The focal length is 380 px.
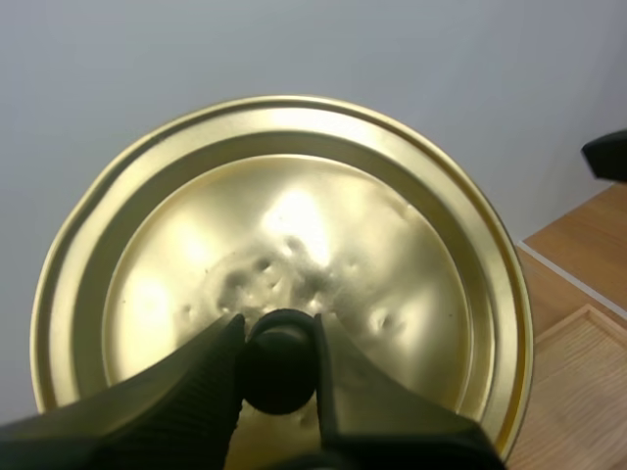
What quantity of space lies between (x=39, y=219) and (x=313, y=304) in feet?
0.901

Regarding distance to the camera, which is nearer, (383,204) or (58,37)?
(383,204)

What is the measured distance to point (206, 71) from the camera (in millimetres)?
298

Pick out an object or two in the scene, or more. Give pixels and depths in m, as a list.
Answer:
- lid (293, 215): 0.152 m

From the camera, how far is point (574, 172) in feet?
2.018

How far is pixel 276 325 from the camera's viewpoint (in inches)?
4.57

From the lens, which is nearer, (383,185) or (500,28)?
(383,185)

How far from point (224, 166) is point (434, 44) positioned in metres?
0.313

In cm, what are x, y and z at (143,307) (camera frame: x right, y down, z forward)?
(-6.9, 2.9, 14.8)

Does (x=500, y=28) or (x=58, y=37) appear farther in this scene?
(x=500, y=28)

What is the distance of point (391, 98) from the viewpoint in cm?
38.8

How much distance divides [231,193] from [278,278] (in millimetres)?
39

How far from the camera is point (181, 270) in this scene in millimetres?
150

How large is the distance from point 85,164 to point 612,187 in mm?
810

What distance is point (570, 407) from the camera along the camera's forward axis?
1.496ft

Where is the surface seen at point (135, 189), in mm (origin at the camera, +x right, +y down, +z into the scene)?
(-70, -17, 144)

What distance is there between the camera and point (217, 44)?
0.291 m

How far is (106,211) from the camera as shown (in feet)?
0.468
